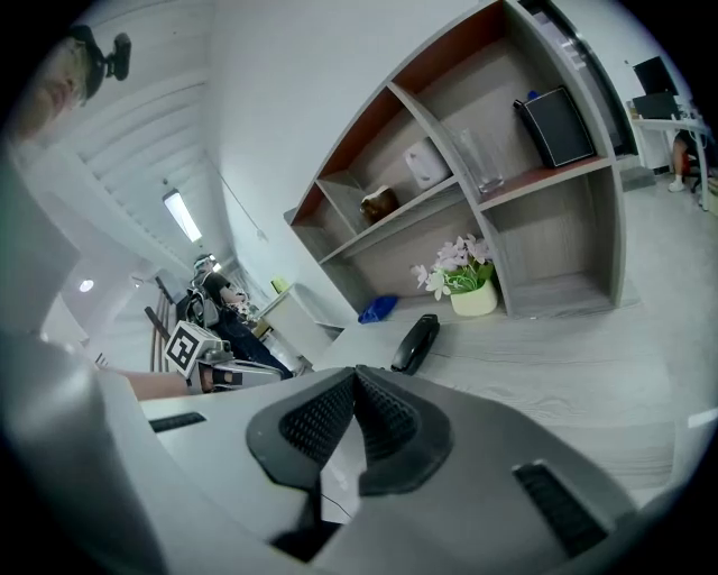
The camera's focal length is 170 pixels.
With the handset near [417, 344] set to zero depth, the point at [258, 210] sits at 0.878 meters.
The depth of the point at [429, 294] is 0.635 meters.
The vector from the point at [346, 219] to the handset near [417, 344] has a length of 0.391 meters.
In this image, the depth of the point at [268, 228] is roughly 1.364 meters.
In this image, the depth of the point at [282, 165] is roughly 0.750 meters.
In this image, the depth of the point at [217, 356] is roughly 0.207 meters.
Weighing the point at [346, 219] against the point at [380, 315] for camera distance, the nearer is the point at [346, 219].
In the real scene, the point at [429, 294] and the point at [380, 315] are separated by 0.211 meters, point to point.
